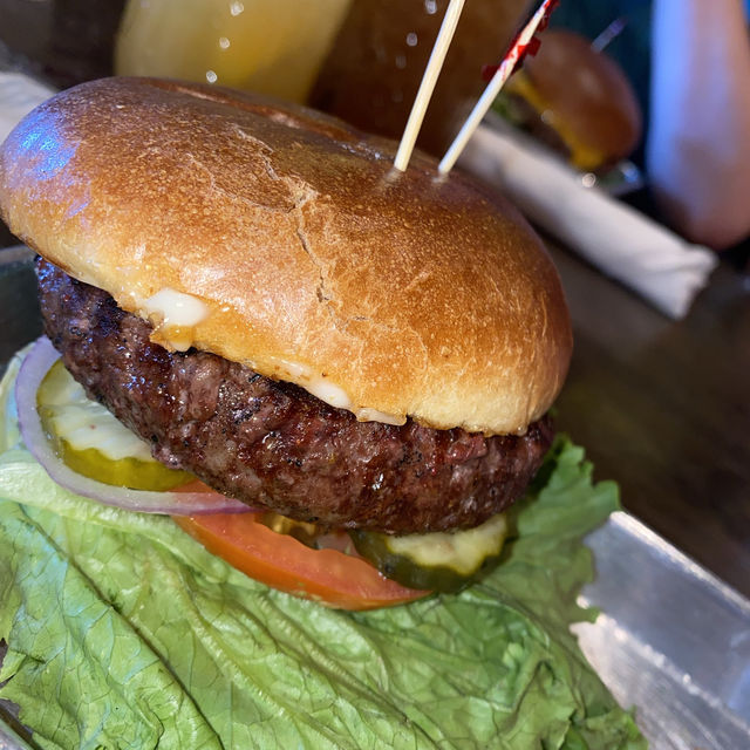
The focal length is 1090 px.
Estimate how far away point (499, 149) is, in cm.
54.1
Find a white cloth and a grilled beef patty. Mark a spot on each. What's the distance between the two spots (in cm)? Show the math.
White cloth: pixel (593, 220), depth ~ 52.3 cm
Grilled beef patty: pixel (280, 429), depth ~ 24.1 cm
Gap across the image ~ 15.2 cm
Depth gap = 52.3 - 24.1 = 28.2 cm
Distance = sqrt(gap across the image**2 + depth gap**2) = sqrt(15.2**2 + 28.2**2) = 32.0 cm
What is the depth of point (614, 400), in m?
0.434
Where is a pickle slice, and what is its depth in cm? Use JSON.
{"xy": [436, 554], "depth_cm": 28.1}
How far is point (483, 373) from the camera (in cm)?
24.5
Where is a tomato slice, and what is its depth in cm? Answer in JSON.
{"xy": [294, 564], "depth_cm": 27.1}
